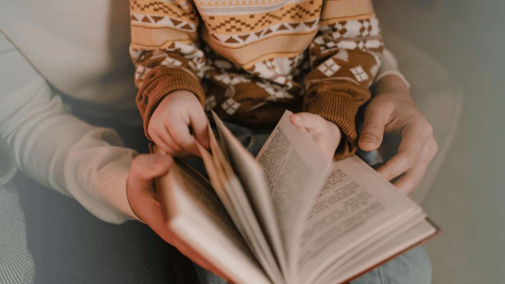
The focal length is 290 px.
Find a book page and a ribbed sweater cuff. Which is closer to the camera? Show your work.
Book page: pixel (254, 189), depth ~ 23.3 cm
Ribbed sweater cuff: pixel (163, 88), depth ~ 35.9 cm
Depths: 23.3 < 35.9
Answer: book page
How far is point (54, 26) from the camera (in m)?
0.394
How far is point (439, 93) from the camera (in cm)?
45.9
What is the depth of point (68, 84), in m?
0.445
